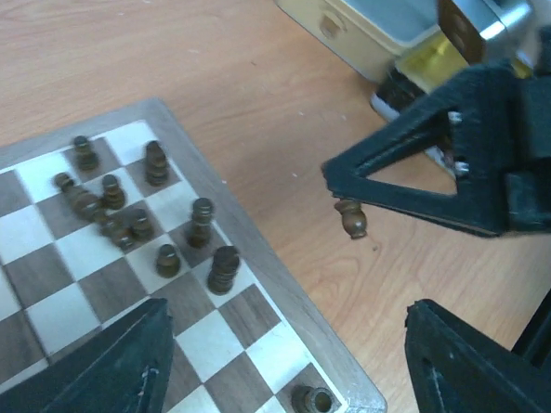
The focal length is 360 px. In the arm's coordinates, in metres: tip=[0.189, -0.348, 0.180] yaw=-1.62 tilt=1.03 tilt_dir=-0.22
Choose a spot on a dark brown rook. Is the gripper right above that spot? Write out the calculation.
Dark brown rook: at (227, 260)
Where the gripper would land: (221, 378)
Offset right in the picture ≈ -0.009 m
Offset up in the picture ≈ 0.052 m
Picture right, in the arm's axes = (cos(yaw), sin(yaw)) = (cos(-1.62), sin(-1.62)) = (-0.049, -0.999)
Picture up, in the arm's axes = (-sin(yaw), cos(yaw)) = (0.999, -0.049)
Move = offset right · picture right + offset up · picture up = -0.009 · (-0.049, -0.999) + 0.052 · (0.999, -0.049) = (0.052, 0.006) m
Goal = tip + move = (0.189, -0.348) + (0.052, 0.006) = (0.241, -0.342) m
Length of the move = √(0.052² + 0.006²) = 0.052 m
Lined up (within 0.02 m)? 0.052 ≥ 0.02, so no
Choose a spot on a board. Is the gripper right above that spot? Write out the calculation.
Board: at (255, 342)
Where the gripper would land: (221, 378)
Offset right in the picture ≈ 0.019 m
Offset up in the picture ≈ 0.021 m
Picture right, in the arm's axes = (cos(yaw), sin(yaw)) = (cos(-1.62), sin(-1.62)) = (-0.049, -0.999)
Picture up, in the arm's axes = (-sin(yaw), cos(yaw)) = (0.999, -0.049)
Move = offset right · picture right + offset up · picture up = 0.019 · (-0.049, -0.999) + 0.021 · (0.999, -0.049) = (0.020, -0.020) m
Goal = tip + move = (0.189, -0.348) + (0.020, -0.020) = (0.209, -0.368) m
Length of the move = √(0.020² + (-0.020)²) = 0.028 m
Lined up (within 0.02 m)? 0.028 ≥ 0.02, so no
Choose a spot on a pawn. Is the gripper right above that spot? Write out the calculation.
Pawn: at (353, 215)
Where the gripper would land: (221, 378)
Offset right in the picture ≈ 0.049 m
Offset up in the picture ≈ 0.067 m
Picture right, in the arm's axes = (cos(yaw), sin(yaw)) = (cos(-1.62), sin(-1.62)) = (-0.049, -0.999)
Picture up, in the arm's axes = (-sin(yaw), cos(yaw)) = (0.999, -0.049)
Move = offset right · picture right + offset up · picture up = 0.049 · (-0.049, -0.999) + 0.067 · (0.999, -0.049) = (0.065, -0.052) m
Goal = tip + move = (0.189, -0.348) + (0.065, -0.052) = (0.254, -0.400) m
Length of the move = √(0.065² + (-0.052)²) = 0.083 m
Lined up (within 0.02 m)? 0.083 ≥ 0.02, so no
